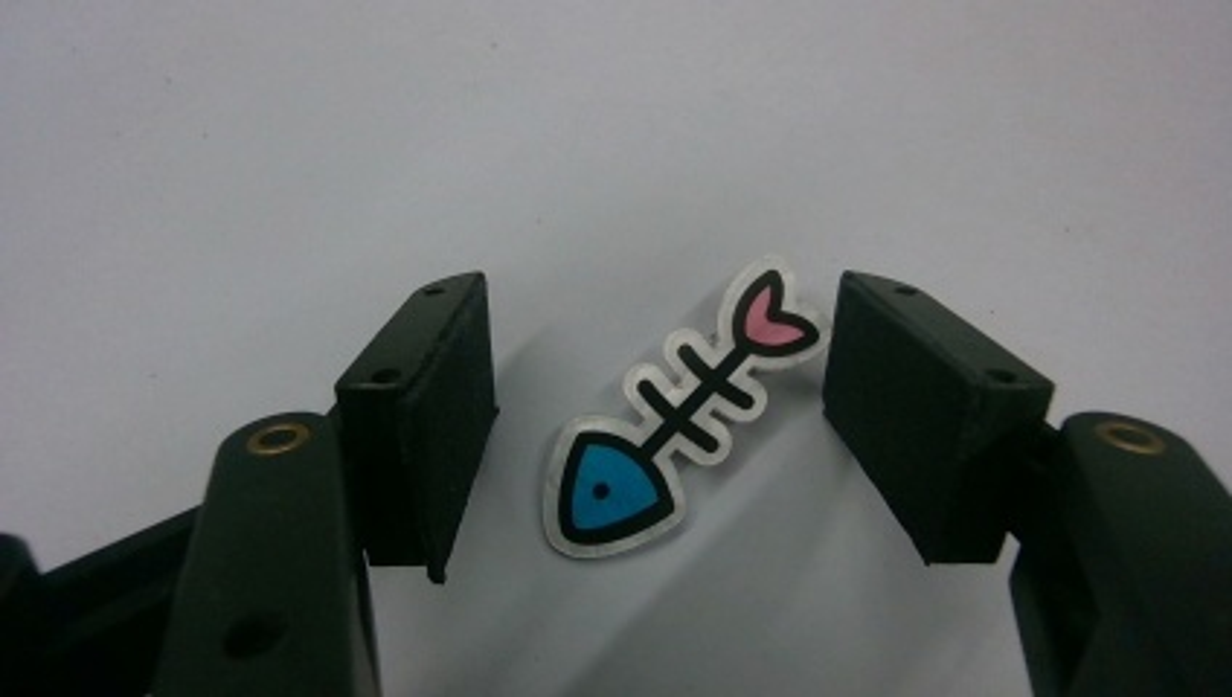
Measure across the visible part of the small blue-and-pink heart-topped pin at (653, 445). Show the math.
Physical size ≈ 5.7 cm
Edge pixels: (550, 537), (810, 308)
Apparent size = √((810 − 550)² + (537 − 308)²) = 346 px
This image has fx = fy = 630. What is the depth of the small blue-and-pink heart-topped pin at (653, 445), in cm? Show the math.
Depth = focal length × physical size ÷ apparent size = 630 × 5.7 ÷ 346 = 10.4 cm
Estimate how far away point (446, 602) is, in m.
0.092
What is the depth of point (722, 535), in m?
0.095
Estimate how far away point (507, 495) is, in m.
0.099
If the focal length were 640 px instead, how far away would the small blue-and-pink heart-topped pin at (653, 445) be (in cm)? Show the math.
Depth = focal length × physical size ÷ apparent size = 640 × 5.7 ÷ 346 = 10.5 cm
